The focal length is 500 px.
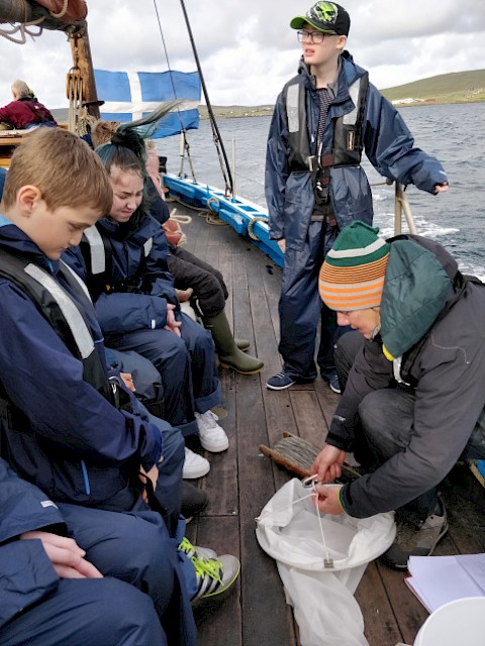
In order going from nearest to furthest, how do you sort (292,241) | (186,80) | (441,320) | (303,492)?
1. (441,320)
2. (303,492)
3. (292,241)
4. (186,80)

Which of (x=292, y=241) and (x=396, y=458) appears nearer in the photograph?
(x=396, y=458)

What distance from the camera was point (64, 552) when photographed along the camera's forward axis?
1093mm

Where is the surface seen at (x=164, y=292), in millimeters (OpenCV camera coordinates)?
(-374, -147, 2410)

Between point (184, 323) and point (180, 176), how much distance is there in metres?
6.96

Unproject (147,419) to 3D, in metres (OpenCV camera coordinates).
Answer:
(-0.30, 0.31, 1.60)

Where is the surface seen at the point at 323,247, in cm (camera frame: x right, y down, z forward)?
(43, -40, 268)

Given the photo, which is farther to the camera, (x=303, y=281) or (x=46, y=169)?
(x=303, y=281)

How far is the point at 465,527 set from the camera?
1.86 m

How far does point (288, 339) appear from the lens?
285cm

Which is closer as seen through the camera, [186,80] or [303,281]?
[303,281]

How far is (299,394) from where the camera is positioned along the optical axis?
281 cm

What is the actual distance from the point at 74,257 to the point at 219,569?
1245 millimetres

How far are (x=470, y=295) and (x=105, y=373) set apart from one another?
1081 millimetres

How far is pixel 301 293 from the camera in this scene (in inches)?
109

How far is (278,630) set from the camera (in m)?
1.53

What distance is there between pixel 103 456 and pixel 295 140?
1.90m

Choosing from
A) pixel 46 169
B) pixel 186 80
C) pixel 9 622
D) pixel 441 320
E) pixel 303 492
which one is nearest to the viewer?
pixel 9 622

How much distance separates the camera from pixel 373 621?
1.53 m

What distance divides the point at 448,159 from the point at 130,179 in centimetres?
1827

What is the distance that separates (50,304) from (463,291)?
1.13 m

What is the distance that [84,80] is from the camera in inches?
153

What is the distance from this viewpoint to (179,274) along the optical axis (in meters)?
2.91
